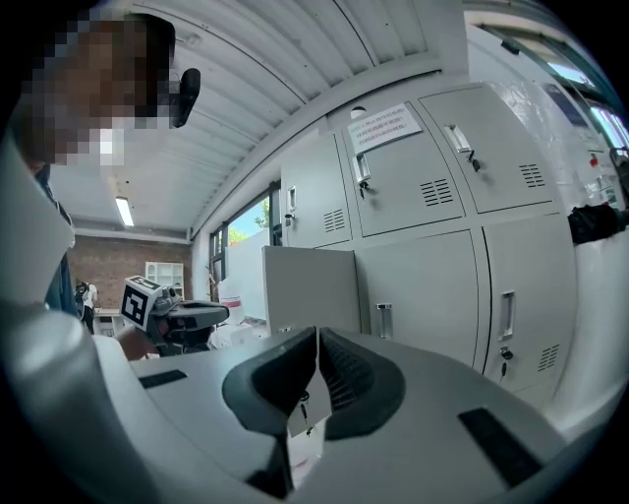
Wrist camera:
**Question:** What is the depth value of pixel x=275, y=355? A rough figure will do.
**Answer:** 6 cm

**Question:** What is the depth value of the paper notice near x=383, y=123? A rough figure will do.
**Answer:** 37 cm

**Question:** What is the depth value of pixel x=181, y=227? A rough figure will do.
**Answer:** 327 cm

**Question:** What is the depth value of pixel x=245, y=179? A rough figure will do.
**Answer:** 185 cm

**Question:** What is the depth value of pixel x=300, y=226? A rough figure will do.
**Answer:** 55 cm

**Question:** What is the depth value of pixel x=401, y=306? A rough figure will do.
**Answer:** 32 cm

